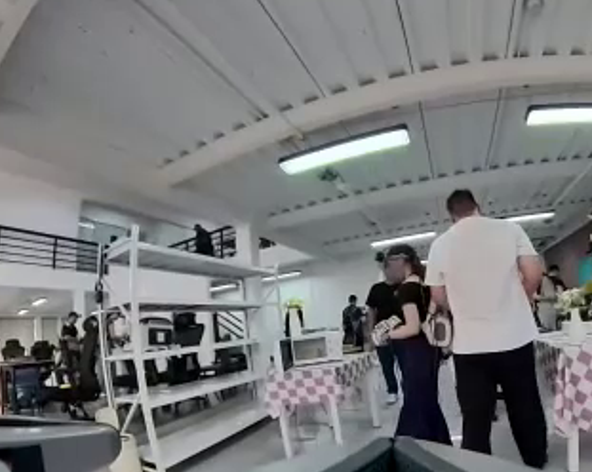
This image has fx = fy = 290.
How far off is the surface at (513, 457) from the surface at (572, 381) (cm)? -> ~74.3 centimeters
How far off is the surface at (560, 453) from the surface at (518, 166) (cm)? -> ~341.6 centimeters
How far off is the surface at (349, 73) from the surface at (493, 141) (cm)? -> ~184.5 centimeters
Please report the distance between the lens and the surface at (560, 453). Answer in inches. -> ~35.4 inches
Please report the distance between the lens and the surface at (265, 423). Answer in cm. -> ~292.7 centimeters
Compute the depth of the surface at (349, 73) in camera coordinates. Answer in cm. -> ~212.2 centimeters
